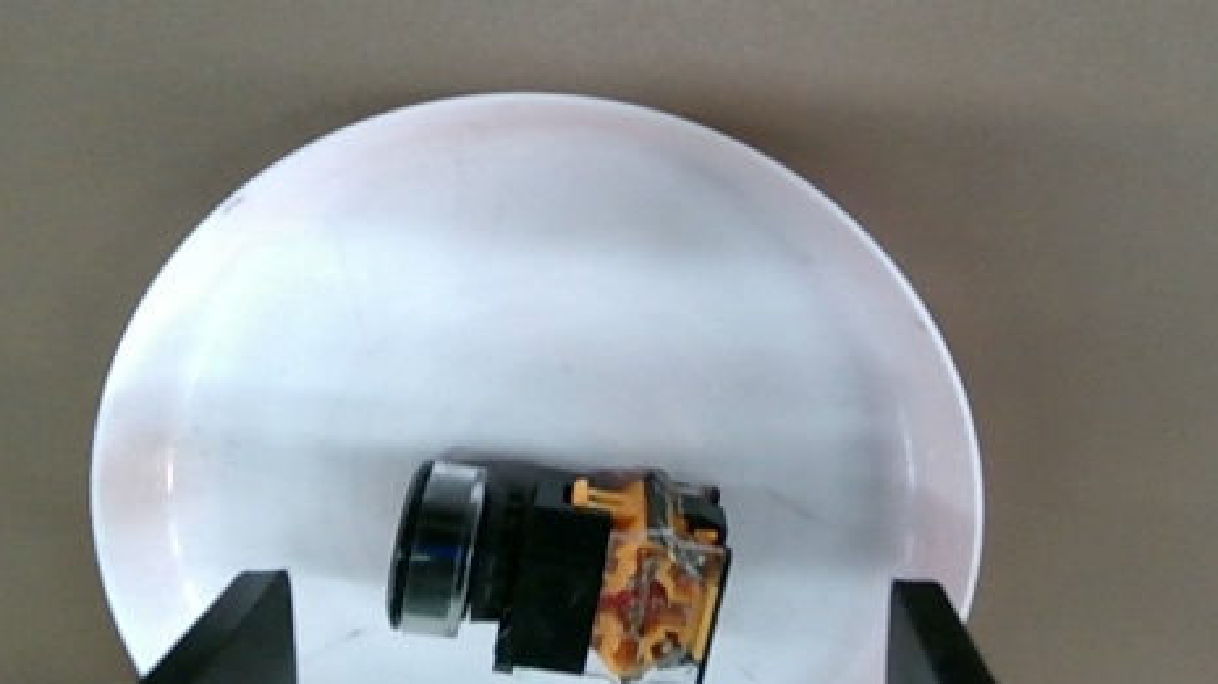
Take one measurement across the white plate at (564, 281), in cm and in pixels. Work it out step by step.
True size ~ 18.4 cm
Edge pixels: (92, 476), (978, 476)
Size in pixels = 978 - 92 = 886 px
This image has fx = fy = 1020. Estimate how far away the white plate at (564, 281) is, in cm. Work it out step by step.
Depth = focal length * true size / size in pixels = 1020 * 18.4 / 886 = 21.2 cm
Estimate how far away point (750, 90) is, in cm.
21.0
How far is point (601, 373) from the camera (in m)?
0.22
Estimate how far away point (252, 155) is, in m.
0.21
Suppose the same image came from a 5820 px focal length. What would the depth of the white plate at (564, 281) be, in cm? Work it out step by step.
Depth = focal length * true size / size in pixels = 5820 * 18.4 / 886 = 120.9 cm
